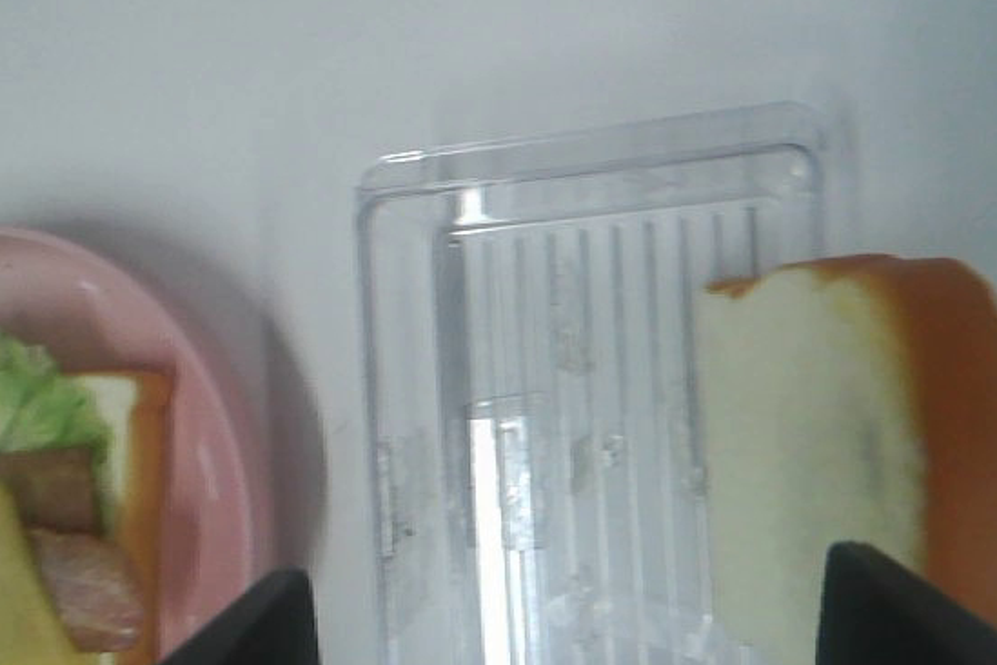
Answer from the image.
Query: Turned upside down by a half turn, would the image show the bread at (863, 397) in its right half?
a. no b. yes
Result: a.
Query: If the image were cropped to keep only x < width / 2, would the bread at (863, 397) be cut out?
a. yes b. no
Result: a.
